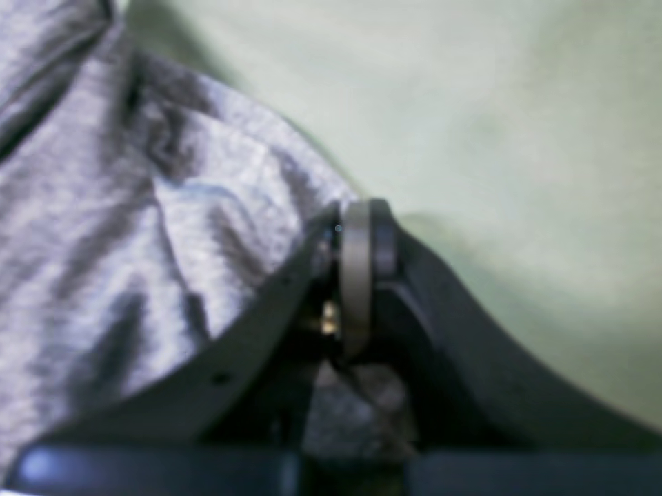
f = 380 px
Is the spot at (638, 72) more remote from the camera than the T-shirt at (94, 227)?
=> No.
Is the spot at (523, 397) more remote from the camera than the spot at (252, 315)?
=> No.
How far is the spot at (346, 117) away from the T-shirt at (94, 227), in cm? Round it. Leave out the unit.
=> 10
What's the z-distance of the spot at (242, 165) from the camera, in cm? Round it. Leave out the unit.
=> 13
